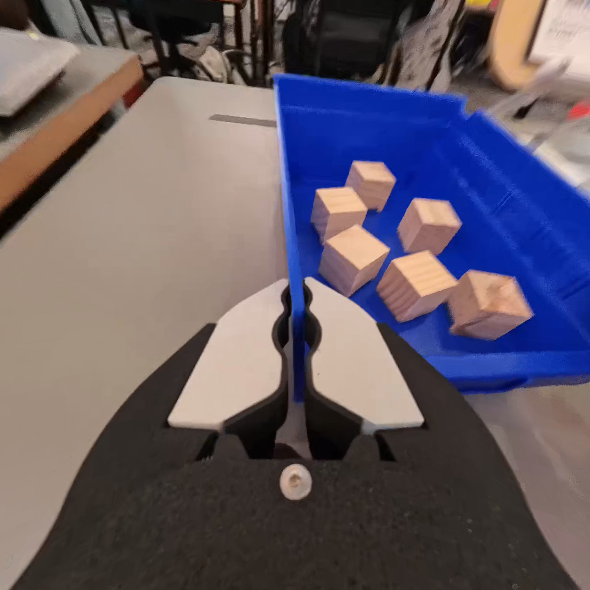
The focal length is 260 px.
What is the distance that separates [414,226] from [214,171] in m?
0.250

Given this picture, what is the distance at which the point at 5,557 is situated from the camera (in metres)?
0.120

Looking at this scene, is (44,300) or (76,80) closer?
(44,300)

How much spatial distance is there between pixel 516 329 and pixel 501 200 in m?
0.116

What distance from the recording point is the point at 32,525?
0.418 ft

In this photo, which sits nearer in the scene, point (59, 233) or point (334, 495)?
point (334, 495)

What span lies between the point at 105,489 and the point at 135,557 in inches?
0.68

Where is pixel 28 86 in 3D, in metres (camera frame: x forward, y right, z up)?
(0.307, -0.300, 0.235)

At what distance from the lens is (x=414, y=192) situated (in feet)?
1.126

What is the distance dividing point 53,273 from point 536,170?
0.401m

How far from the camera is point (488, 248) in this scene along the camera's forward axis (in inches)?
9.46

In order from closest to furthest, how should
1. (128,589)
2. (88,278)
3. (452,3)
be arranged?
(128,589) < (88,278) < (452,3)

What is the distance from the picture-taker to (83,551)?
0.041m

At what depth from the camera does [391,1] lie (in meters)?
1.376

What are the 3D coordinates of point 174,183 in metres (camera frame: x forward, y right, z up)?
(0.314, -0.141, 0.131)

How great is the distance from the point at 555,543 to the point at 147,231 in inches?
14.73

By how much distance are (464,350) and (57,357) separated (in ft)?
0.973

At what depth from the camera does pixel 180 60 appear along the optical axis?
227.7 centimetres

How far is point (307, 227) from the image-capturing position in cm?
28.0

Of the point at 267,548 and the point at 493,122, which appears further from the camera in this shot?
the point at 493,122

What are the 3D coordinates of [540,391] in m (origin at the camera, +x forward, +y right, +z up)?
(0.197, 0.191, -0.075)

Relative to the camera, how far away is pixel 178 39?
212.3cm

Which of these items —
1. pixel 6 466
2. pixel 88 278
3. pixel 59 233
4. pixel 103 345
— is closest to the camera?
pixel 6 466
